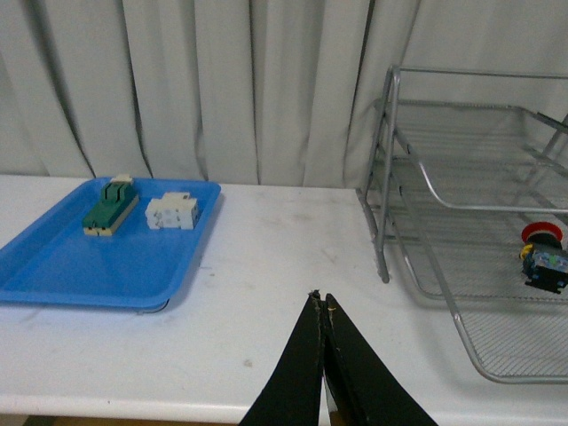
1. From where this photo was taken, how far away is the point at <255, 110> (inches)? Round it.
26 in
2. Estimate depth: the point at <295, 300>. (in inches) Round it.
18 in
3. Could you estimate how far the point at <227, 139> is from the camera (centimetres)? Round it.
67 cm
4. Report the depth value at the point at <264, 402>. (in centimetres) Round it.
6 cm
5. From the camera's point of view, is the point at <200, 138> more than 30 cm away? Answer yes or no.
yes
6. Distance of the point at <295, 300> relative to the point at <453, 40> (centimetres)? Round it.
48 cm
